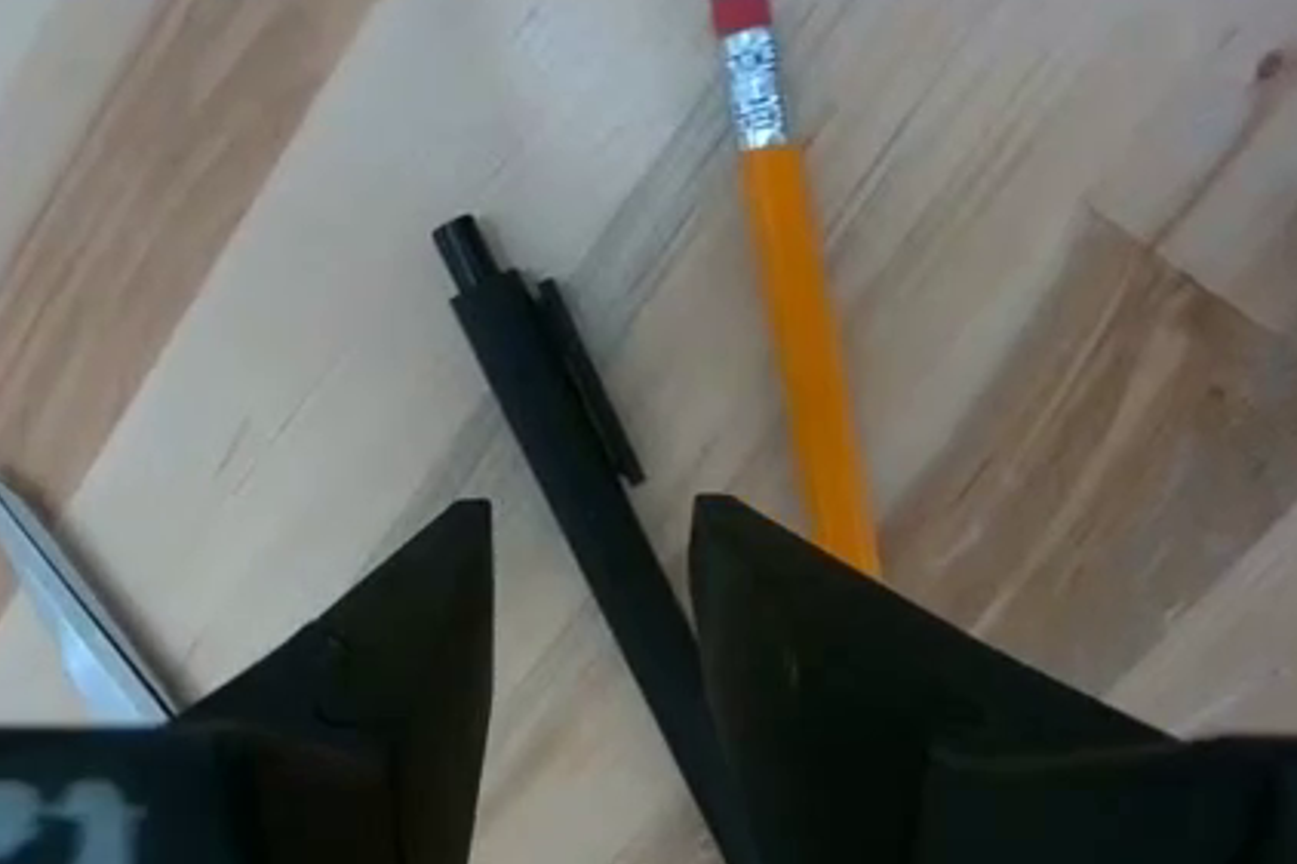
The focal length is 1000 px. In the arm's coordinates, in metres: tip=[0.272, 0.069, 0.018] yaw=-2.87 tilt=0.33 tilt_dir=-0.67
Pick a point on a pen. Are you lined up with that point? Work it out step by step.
Pen: pixel (567, 435)
Spot straight below the gripper: (621, 503)
Gap right in the picture ≈ -0.007 m
Gap up in the picture ≈ 0.008 m
Picture right, in the arm's axes = (cos(yaw), sin(yaw)) = (cos(-2.87), sin(-2.87)) = (-0.963, -0.268)
Picture up, in the arm's axes = (-sin(yaw), cos(yaw)) = (0.268, -0.963)
Move = gap right * picture right + gap up * picture up = -0.007 * (-0.963, -0.268) + 0.008 * (0.268, -0.963) = (0.009, -0.006) m
Goal = tip + move = (0.272, 0.069) + (0.009, -0.006) = (0.281, 0.063) m
Length of the move = sqrt(0.009^2 + (-0.006)^2) = 0.011 m
Lined up (within 0.02 m)? 0.011 < 0.02, so yes
